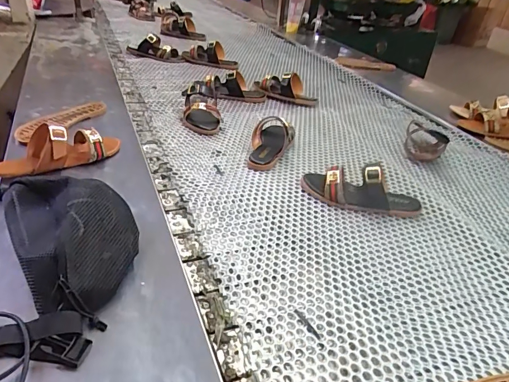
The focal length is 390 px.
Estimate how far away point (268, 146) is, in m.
0.852
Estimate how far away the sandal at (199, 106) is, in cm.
102.5
